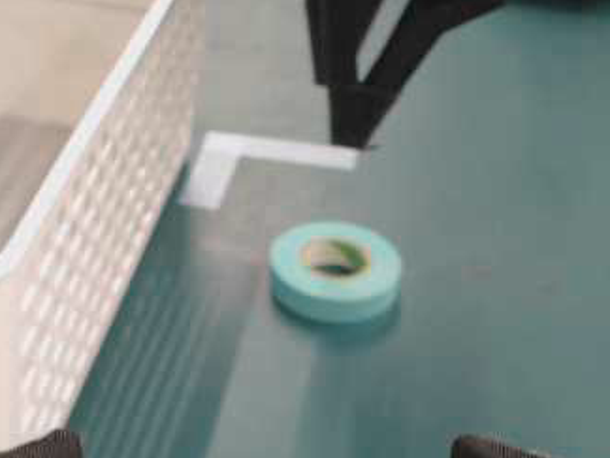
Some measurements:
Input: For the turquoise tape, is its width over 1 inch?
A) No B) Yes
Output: B)
